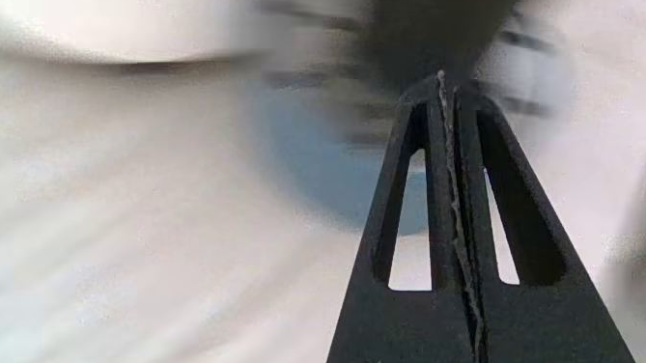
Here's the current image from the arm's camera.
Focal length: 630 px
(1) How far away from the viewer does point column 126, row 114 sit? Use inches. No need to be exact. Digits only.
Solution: 10
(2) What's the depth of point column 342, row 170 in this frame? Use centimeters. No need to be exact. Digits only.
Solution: 23
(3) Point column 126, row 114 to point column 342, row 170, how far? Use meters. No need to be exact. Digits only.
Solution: 0.10
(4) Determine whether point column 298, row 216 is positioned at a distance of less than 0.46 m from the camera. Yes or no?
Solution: Yes.
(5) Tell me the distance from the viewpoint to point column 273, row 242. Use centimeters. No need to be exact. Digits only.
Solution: 25
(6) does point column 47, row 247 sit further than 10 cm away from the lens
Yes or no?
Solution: Yes.
